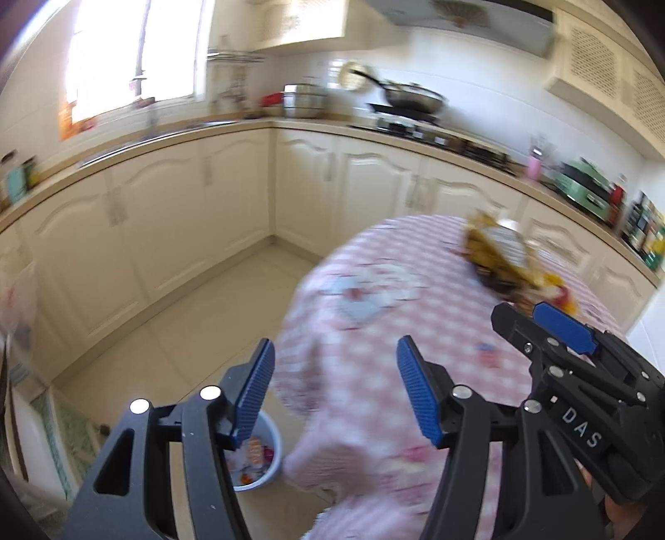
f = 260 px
* **the spot at pixel (530,354) camera depth (millimeters):** 100
* **camera range to the spot at pixel (232,447) (millimeters):** 60
* **measured depth of the spot at pixel (497,236) (millimeters):** 291
* **the spot at pixel (238,210) or the spot at pixel (141,177) farther away:** spot at pixel (238,210)
